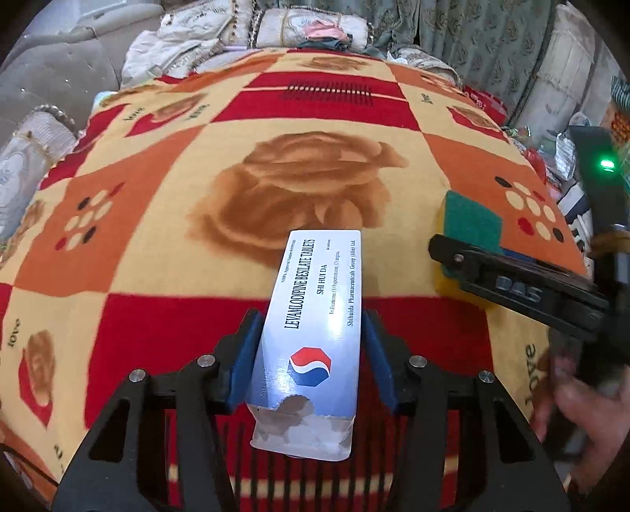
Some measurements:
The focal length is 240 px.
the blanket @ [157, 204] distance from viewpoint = 20 cm.
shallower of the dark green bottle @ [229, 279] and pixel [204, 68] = Dark green bottle not found.
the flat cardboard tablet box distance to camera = 10 cm.
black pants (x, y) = Can't see any black pants.
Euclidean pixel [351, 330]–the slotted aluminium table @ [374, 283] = Not in this picture.
